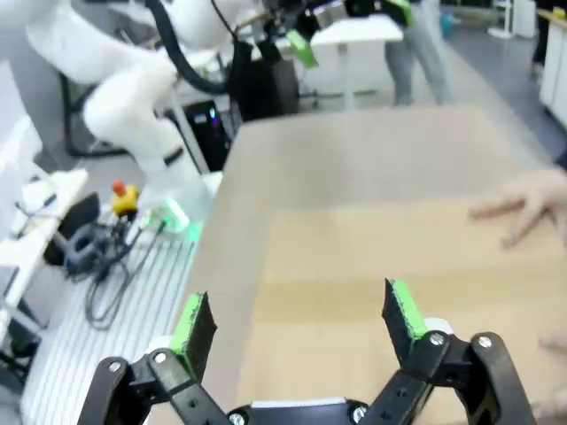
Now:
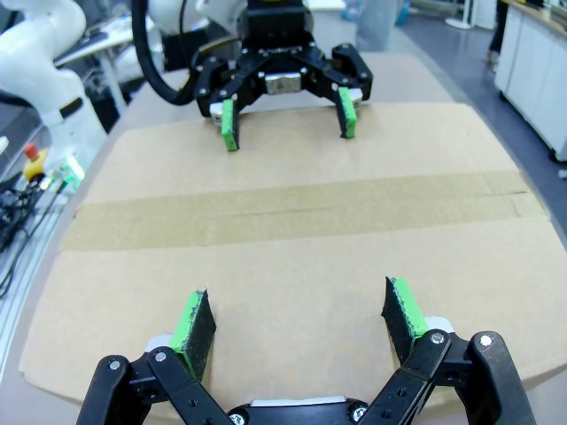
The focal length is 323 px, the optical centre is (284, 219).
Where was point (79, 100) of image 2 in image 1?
[180, 149]
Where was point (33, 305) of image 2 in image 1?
hidden
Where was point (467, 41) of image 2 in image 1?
[509, 50]
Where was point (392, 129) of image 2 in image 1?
[485, 223]
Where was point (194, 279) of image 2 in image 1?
[377, 348]
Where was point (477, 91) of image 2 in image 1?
[524, 106]
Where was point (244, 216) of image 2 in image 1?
hidden
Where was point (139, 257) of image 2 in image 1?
[332, 333]
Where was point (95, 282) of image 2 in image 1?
[301, 353]
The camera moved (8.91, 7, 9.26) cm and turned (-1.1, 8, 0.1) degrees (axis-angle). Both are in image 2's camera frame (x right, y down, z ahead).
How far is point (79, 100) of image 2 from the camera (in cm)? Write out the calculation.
Same point in image 1: (180, 149)
Lens distortion: too large to triangulate
Estimated depth ~ 49.9 cm
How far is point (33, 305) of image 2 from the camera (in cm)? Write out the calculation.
Same point in image 1: hidden, so can't triangulate
Estimated depth ~ 27.5 cm
